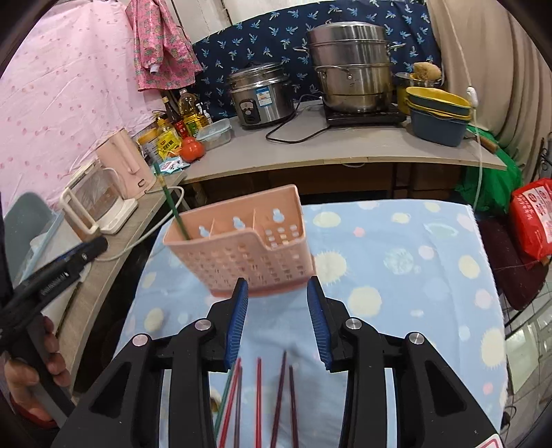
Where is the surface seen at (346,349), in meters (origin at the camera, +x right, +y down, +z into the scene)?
(0.025, 0.043, 0.067)

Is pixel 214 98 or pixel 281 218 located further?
pixel 214 98

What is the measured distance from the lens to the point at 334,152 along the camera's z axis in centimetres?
53.4

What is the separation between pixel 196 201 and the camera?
0.841 meters

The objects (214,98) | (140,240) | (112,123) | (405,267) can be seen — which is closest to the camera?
(405,267)

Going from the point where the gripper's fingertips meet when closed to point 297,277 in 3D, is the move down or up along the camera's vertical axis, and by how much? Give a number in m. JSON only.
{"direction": "down", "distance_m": 0.032}

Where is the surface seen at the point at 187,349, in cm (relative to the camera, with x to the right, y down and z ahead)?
(-3.1, 4.1, 6.1)

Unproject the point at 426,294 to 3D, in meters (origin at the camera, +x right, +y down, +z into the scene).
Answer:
(0.222, 0.093, 0.252)

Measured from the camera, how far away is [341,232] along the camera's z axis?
0.378 metres

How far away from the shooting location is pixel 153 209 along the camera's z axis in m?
0.531

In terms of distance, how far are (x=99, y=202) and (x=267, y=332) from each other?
0.604m

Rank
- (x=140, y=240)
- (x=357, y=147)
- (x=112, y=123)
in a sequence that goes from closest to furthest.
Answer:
1. (x=140, y=240)
2. (x=357, y=147)
3. (x=112, y=123)

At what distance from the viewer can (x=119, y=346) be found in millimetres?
319

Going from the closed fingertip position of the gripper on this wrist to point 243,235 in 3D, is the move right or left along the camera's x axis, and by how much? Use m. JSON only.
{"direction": "left", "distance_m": 0.040}

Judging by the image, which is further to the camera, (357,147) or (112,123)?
(112,123)

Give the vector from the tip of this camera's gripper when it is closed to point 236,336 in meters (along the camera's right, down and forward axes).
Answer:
(-0.019, 0.007, -0.048)

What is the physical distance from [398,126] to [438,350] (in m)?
0.672

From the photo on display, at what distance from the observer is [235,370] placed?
255 mm

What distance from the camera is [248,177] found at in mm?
746

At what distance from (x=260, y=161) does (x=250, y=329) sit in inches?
18.11

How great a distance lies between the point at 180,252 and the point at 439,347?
0.378 metres

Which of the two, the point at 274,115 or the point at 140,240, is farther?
the point at 274,115

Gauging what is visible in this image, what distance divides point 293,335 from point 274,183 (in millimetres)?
550

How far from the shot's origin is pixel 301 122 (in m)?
0.752

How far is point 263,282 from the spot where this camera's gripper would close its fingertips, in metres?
0.191

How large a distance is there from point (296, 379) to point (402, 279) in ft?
0.691

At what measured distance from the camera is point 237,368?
257mm
